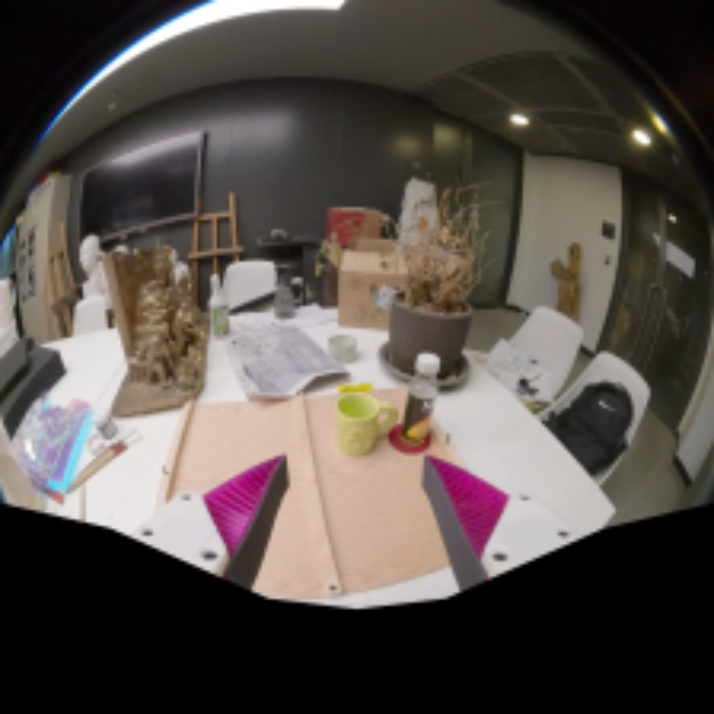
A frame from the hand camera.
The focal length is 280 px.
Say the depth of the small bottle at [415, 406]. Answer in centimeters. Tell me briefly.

From the lens, the small bottle at [415, 406] is about 48.7 cm away.

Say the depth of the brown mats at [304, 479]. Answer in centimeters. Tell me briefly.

From the lens, the brown mats at [304, 479] is about 43.2 cm away.

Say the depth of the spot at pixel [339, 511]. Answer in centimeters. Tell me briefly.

From the lens, the spot at pixel [339, 511] is about 39.7 cm away.

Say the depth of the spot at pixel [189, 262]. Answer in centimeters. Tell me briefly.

From the lens, the spot at pixel [189, 262] is about 213.9 cm away.

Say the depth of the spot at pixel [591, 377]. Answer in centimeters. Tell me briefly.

From the lens, the spot at pixel [591, 377] is about 92.9 cm away.

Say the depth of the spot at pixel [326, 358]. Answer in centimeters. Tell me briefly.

From the lens, the spot at pixel [326, 358] is about 78.7 cm away.

